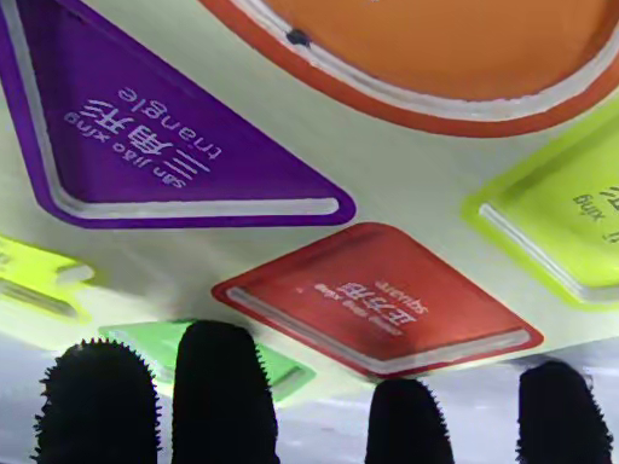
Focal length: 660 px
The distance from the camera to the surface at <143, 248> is 12.3cm.
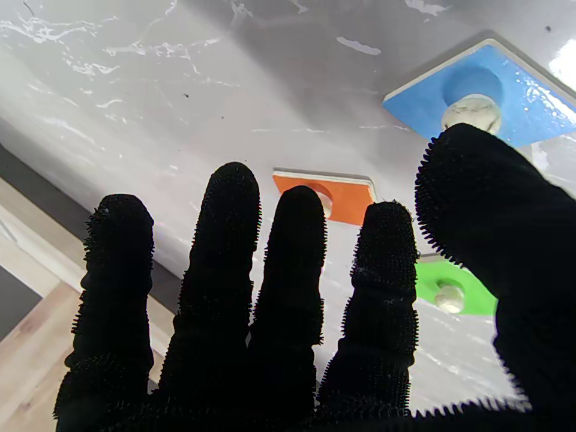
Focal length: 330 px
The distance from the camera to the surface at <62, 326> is 47.1cm.
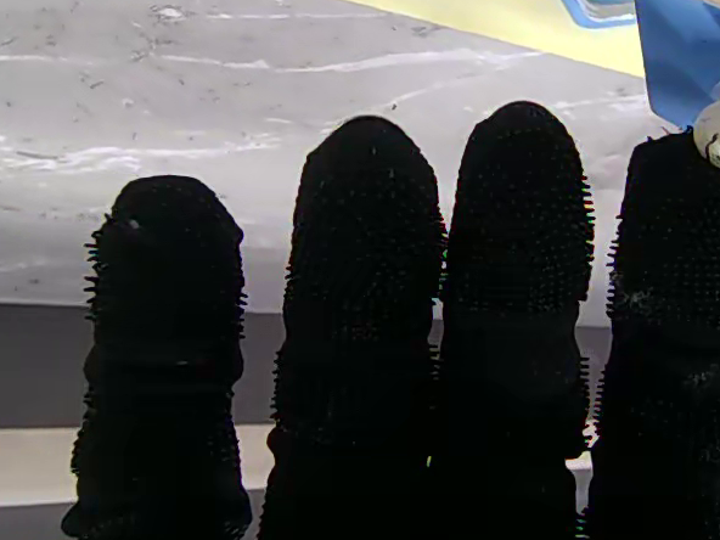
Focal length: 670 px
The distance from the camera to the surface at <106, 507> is 10.4cm.
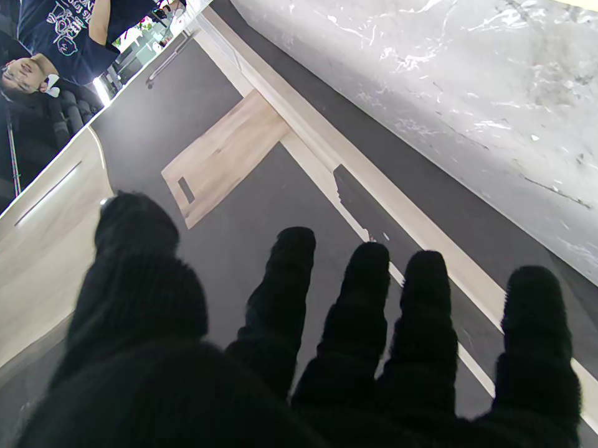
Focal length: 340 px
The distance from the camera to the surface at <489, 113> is 27.0cm.
